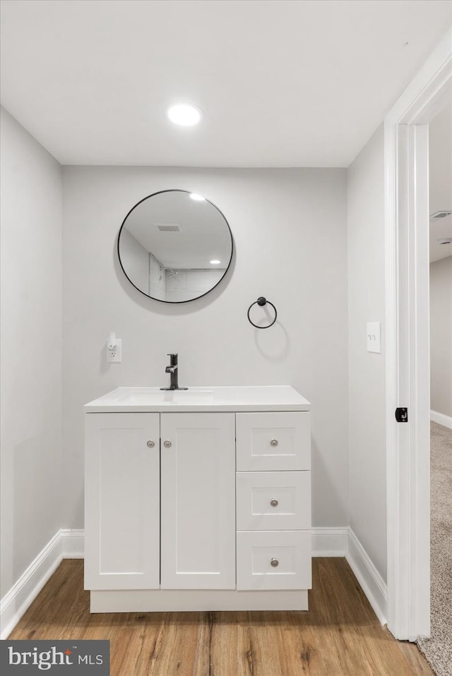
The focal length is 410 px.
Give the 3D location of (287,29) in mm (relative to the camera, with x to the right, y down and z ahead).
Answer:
(200, -1002, 1317)

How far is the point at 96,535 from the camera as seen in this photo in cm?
182

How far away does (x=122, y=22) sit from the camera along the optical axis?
1.29m

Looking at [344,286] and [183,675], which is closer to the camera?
[183,675]

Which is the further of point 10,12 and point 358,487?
point 358,487

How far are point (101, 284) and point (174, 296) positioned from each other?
0.43 metres

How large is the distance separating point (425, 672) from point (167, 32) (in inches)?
96.1

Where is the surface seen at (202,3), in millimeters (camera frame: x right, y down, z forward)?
(-70, -998, 1210)

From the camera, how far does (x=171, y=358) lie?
2.29 m

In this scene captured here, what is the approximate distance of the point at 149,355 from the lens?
2393 mm

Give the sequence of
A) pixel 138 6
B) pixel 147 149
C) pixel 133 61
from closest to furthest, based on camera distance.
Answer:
1. pixel 138 6
2. pixel 133 61
3. pixel 147 149

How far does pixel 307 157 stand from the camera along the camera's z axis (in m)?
2.26

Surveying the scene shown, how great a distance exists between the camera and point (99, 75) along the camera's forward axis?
1543 millimetres

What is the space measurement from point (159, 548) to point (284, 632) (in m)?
0.64

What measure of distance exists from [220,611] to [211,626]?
115 millimetres

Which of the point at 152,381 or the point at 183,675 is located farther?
the point at 152,381

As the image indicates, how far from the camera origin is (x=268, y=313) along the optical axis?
7.87 ft

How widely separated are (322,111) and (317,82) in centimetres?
21

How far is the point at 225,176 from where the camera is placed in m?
2.38

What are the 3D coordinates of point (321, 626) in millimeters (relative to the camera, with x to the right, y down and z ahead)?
(418, 1260, 1774)

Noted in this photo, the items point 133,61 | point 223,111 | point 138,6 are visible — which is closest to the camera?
point 138,6

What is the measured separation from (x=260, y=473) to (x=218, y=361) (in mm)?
757

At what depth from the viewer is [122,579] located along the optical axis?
5.98 ft
